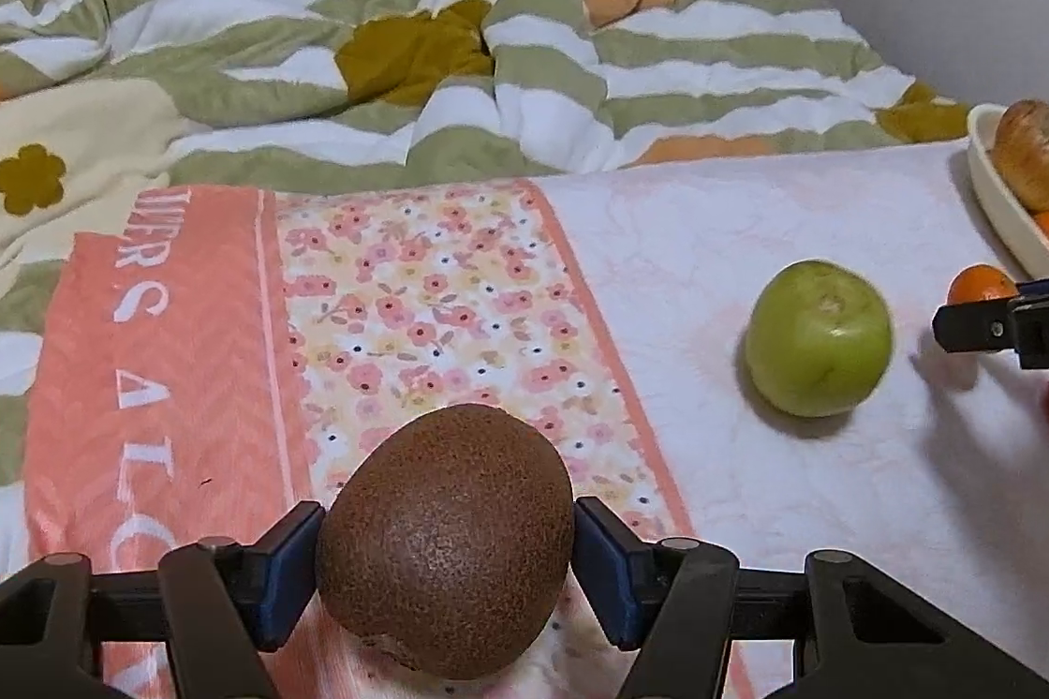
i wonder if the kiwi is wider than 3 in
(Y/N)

N

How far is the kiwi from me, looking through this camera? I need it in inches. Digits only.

4.9

